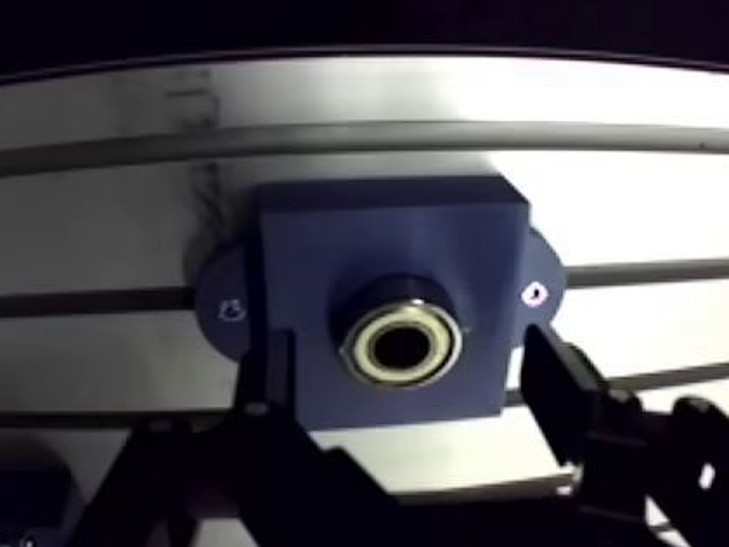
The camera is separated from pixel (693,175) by 8.3 in.
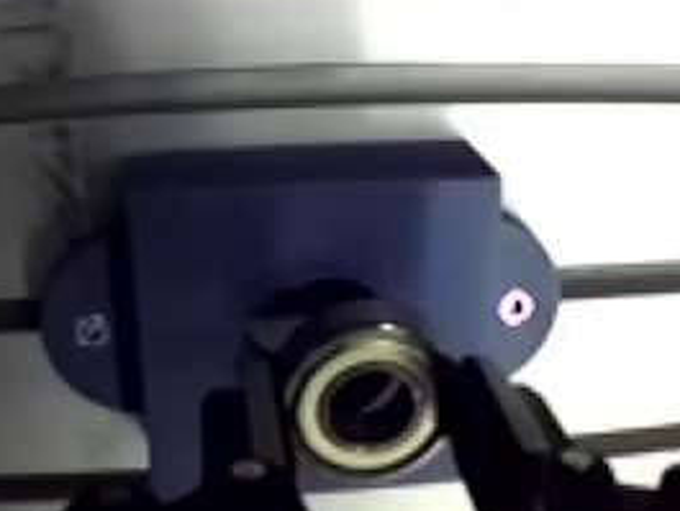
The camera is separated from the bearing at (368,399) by 7.3 in.
